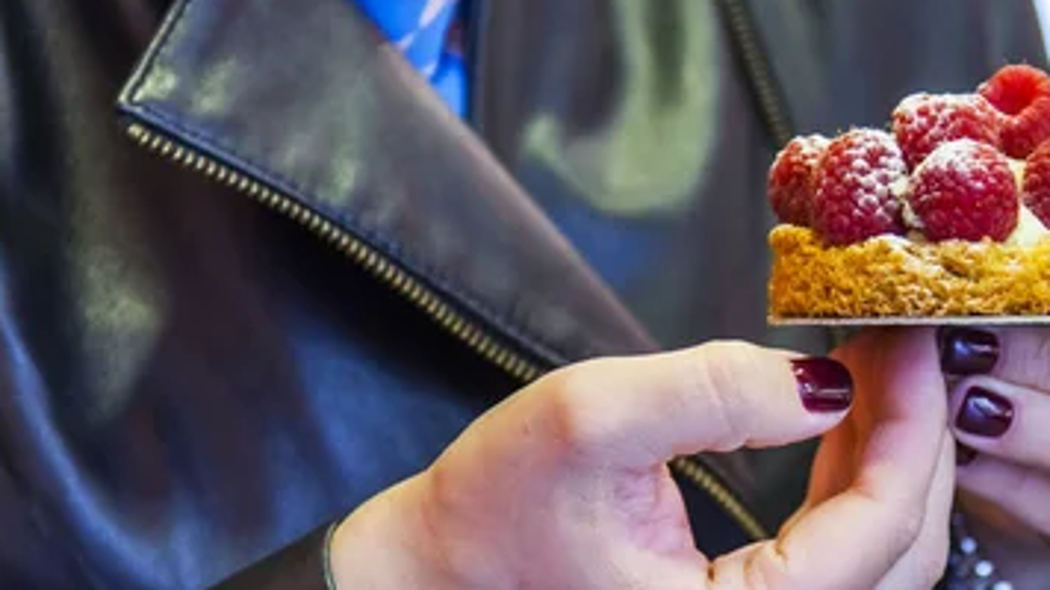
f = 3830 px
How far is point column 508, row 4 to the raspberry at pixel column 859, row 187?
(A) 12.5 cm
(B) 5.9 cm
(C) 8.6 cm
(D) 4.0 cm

A

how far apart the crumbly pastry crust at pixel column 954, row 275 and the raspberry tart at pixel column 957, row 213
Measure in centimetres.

1.4 cm

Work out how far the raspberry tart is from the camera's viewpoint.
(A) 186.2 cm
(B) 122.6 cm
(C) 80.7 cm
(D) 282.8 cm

C

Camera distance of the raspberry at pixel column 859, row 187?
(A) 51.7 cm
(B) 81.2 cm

B

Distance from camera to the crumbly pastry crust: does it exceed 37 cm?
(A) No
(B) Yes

B

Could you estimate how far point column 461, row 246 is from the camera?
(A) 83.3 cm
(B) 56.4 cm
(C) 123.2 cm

A

